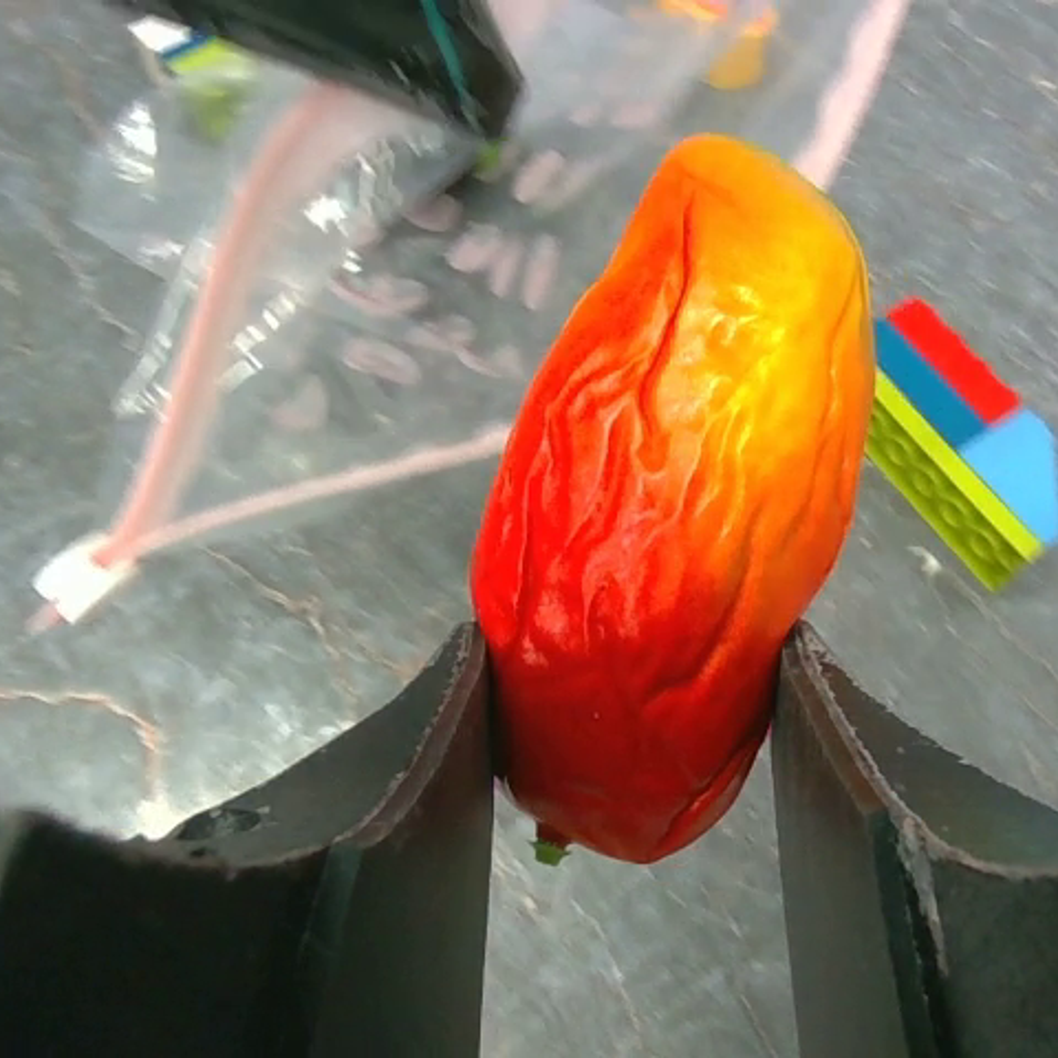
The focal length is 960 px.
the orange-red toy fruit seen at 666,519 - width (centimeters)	4.9
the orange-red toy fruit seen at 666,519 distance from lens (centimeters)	12.4
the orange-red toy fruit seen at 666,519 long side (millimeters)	101
